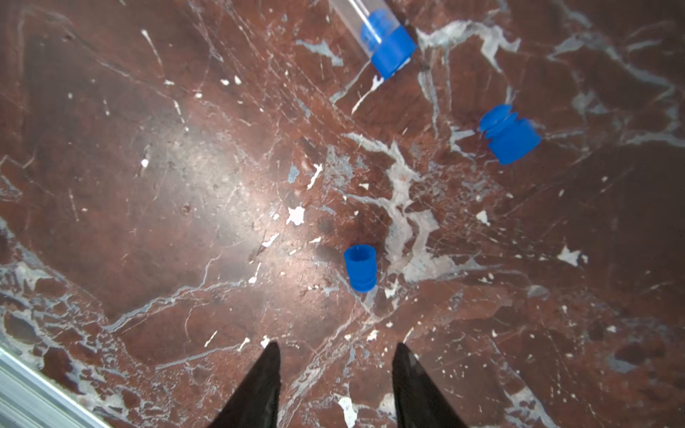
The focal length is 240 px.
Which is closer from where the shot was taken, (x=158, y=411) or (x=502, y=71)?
(x=502, y=71)

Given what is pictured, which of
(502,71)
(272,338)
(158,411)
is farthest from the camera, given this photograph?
(158,411)

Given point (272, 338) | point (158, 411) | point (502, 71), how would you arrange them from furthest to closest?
point (158, 411)
point (272, 338)
point (502, 71)

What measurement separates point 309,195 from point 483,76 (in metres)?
0.093

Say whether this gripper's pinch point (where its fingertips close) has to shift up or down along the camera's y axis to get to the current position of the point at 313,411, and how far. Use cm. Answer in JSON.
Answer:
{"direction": "down", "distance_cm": 7.5}

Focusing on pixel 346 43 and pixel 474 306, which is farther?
pixel 474 306

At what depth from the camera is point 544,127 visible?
10.9cm

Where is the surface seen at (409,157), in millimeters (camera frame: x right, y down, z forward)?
(36, -26, 116)

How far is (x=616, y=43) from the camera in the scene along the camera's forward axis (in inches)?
3.88

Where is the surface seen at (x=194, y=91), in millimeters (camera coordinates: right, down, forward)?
(-66, -55, 114)

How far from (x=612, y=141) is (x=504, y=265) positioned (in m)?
0.069

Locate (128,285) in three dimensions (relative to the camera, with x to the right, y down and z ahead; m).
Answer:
(-0.126, 0.040, 0.148)

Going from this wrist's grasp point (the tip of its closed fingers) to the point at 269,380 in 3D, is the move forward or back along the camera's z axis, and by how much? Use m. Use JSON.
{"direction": "back", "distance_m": 0.018}

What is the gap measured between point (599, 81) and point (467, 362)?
0.147 meters

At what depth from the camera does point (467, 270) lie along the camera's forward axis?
13.0 cm

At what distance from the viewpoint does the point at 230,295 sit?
0.145 m

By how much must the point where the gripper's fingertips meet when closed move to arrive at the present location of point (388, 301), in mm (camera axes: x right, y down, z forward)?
(30, -4, 43)

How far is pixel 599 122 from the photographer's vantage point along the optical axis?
10.7 centimetres

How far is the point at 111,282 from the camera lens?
0.486 ft

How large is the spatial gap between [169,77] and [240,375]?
0.169 m

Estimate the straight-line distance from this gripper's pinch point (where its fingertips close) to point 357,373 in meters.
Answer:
0.075

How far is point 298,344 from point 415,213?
0.103 meters

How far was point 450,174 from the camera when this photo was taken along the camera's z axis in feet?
0.384

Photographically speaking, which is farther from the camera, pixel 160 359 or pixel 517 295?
pixel 160 359

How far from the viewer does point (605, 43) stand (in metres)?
0.099

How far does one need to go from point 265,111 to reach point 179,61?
44mm

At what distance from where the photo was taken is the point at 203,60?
11.1cm
